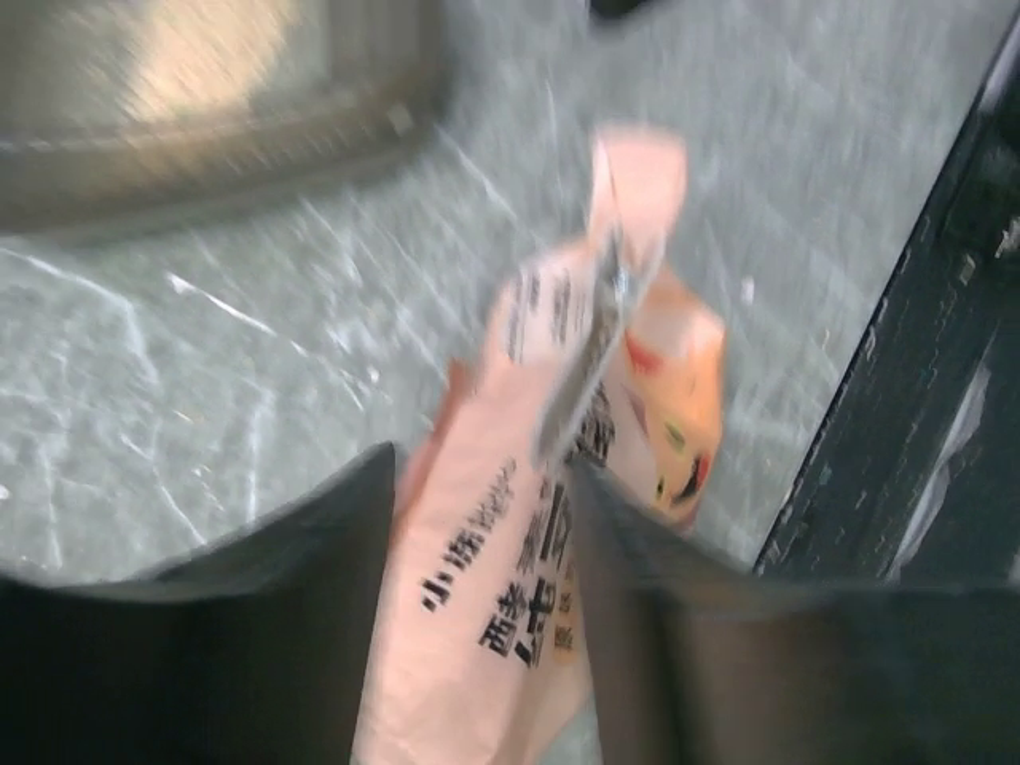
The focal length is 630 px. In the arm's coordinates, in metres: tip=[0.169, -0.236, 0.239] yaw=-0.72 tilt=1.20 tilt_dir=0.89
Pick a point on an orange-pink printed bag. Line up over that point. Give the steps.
Orange-pink printed bag: at (600, 365)
Where the gripper would land: (512, 505)
Error right in the picture: about 0.031 m
Error up in the picture: about 0.043 m
Picture right, in the arm's axes = (cos(yaw), sin(yaw)) = (cos(-0.72), sin(-0.72)) = (0.752, -0.659)
Picture up, in the arm's axes = (-sin(yaw), cos(yaw)) = (0.659, 0.752)
Move = error right * picture right + error up * picture up = 0.031 * (0.752, -0.659) + 0.043 * (0.659, 0.752) = (0.052, 0.012) m
Target = tip + move = (0.169, -0.236) + (0.052, 0.012) = (0.221, -0.224) m
Length of the move = sqrt(0.052^2 + 0.012^2) = 0.053 m
Lined up before moving (within 0.02 m)? 0.053 >= 0.02, so no
